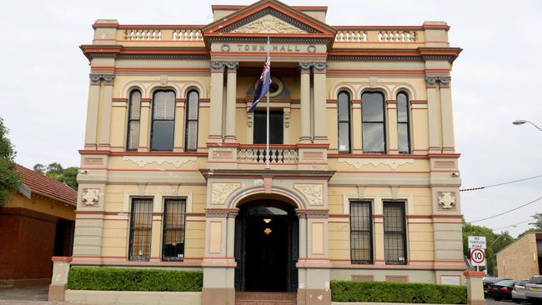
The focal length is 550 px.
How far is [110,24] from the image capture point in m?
23.3

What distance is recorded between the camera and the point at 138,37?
2342 centimetres

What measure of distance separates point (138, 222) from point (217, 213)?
13.0 ft

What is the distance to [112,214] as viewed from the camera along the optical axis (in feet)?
71.7

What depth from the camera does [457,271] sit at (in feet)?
69.2

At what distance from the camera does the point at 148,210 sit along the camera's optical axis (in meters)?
22.2

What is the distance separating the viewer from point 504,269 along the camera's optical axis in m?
50.1

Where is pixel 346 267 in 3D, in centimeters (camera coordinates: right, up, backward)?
(293, -449, -2133)

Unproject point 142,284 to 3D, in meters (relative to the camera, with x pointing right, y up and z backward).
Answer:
(-4.71, -4.83, -20.08)

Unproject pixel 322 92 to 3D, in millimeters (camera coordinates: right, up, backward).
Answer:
(1996, 2321, -21375)

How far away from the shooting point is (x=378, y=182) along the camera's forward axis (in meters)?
22.0

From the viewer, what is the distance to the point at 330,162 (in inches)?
869

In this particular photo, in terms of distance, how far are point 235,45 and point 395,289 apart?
36.6 feet

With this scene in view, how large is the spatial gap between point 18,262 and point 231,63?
13.6m

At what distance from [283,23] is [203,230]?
29.1 feet

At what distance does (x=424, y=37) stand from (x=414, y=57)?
1.05 m

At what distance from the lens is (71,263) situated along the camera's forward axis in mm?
21094

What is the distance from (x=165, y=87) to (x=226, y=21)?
12.4 feet
